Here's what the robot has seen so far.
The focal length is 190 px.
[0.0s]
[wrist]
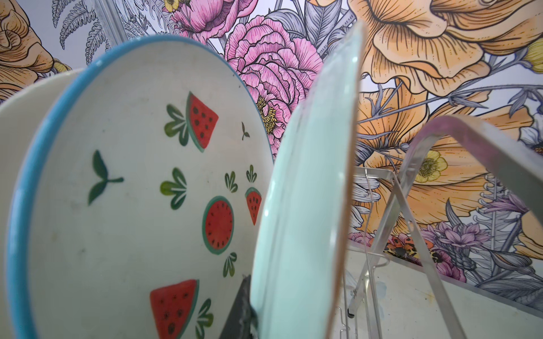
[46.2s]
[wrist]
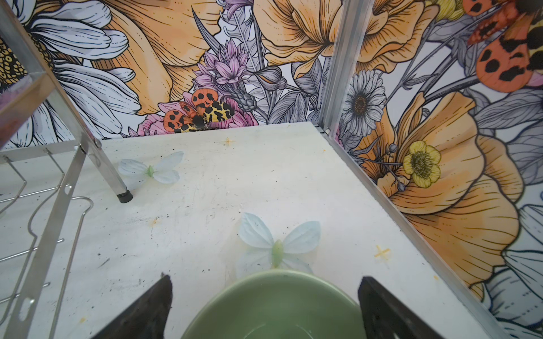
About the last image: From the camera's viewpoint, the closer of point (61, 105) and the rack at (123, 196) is point (61, 105).
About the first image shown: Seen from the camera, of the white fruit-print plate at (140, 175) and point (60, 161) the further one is the white fruit-print plate at (140, 175).
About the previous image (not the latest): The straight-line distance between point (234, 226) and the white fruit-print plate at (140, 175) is 8.8 centimetres.
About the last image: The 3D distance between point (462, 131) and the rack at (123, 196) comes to 44.1 centimetres.
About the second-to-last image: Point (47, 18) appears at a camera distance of 48.1 centimetres.
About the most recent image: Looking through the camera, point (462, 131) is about 23.2 centimetres away.
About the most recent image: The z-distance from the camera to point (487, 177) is 21.4 centimetres.
